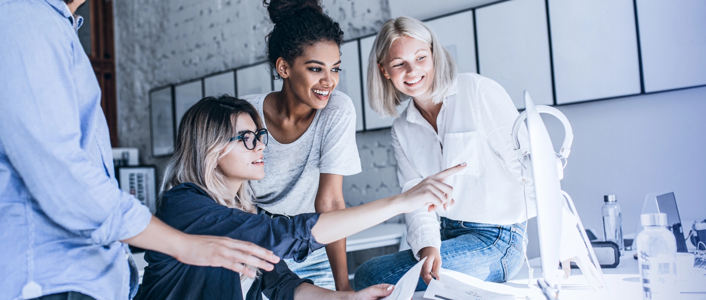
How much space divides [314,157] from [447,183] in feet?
1.65

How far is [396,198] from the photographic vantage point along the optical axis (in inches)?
44.0

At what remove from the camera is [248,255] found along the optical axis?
0.90m

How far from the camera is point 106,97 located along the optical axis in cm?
480

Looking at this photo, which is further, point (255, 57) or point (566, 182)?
point (255, 57)

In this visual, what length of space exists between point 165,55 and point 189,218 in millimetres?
3535

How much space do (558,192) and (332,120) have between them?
37.7 inches

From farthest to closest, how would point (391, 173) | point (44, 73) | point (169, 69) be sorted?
1. point (169, 69)
2. point (391, 173)
3. point (44, 73)

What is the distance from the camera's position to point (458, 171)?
115cm

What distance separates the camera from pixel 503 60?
2.25 meters

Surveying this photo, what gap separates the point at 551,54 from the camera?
6.88 feet

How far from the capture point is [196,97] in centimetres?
382

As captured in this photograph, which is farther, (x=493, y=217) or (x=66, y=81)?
(x=493, y=217)

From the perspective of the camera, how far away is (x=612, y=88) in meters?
1.95

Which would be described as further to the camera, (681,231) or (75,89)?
(681,231)

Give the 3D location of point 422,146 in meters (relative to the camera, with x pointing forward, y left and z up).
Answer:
(1.77, -0.26, 0.01)

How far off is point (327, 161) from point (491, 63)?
1.09 m

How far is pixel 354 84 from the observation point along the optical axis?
287 cm

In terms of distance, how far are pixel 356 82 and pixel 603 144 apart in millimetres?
1403

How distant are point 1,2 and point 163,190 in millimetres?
752

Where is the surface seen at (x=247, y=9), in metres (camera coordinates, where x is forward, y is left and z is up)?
(3.50, 0.79, 1.05)

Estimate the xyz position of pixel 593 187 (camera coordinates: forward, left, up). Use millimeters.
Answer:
(2037, -1044, -164)

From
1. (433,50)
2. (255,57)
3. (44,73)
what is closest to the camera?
(44,73)
